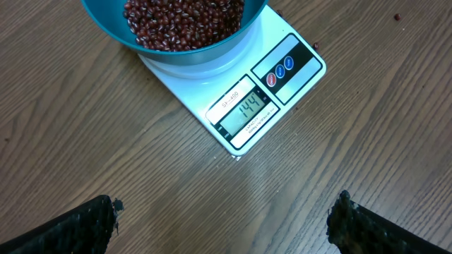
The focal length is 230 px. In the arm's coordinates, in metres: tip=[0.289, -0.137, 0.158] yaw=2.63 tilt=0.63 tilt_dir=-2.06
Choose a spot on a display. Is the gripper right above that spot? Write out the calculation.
Display: pixel (247, 109)
Spot straight below the gripper: (227, 183)
Error right in the image ≈ 0.021 m
Error up in the image ≈ 0.082 m
Image right, in the arm's axes = (cos(yaw), sin(yaw)) = (cos(2.63), sin(2.63)) = (-0.872, 0.490)
Image up, in the arm's axes = (-sin(yaw), cos(yaw)) = (-0.490, -0.872)
Move = error right × image right + error up × image up = 0.021 × (-0.872, 0.490) + 0.082 × (-0.490, -0.872) = (-0.058, -0.061) m
New position = tip + move = (0.289, -0.137) + (-0.058, -0.061) = (0.231, -0.198) m
Distance to move = √((-0.058)² + (-0.061)²) = 0.084 m
Lined up (within 0.02 m)? 0.084 ≥ 0.02, so no
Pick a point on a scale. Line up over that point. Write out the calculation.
Scale: pixel (239, 91)
Spot straight below the gripper: (227, 183)
Error right in the image ≈ 0.011 m
Error up in the image ≈ 0.100 m
Image right, in the arm's axes = (cos(yaw), sin(yaw)) = (cos(2.63), sin(2.63)) = (-0.872, 0.490)
Image up, in the arm's axes = (-sin(yaw), cos(yaw)) = (-0.490, -0.872)
Move = error right × image right + error up × image up = 0.011 × (-0.872, 0.490) + 0.100 × (-0.490, -0.872) = (-0.059, -0.082) m
New position = tip + move = (0.289, -0.137) + (-0.059, -0.082) = (0.230, -0.219) m
Distance to move = √((-0.059)² + (-0.082)²) = 0.101 m
Lined up to begin with (within 0.02 m)? 0.101 ≥ 0.02, so no
